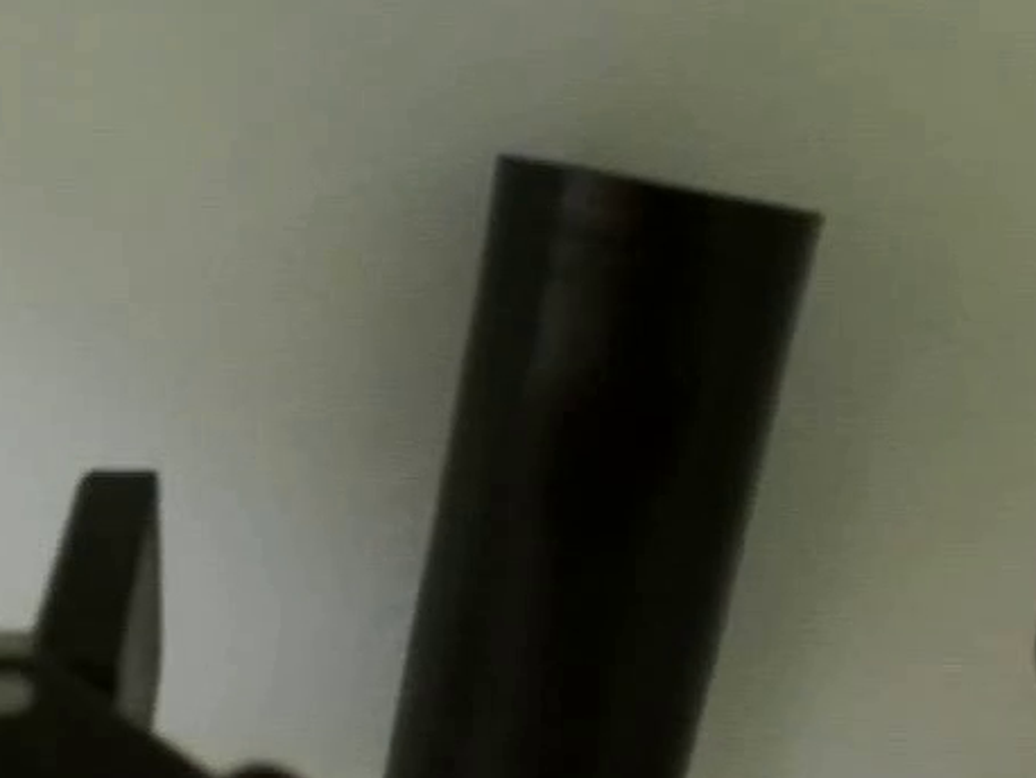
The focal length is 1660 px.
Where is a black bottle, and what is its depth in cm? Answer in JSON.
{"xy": [598, 541], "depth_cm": 21.0}
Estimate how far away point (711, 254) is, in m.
0.200
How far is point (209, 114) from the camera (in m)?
0.232
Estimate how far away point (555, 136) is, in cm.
23.9
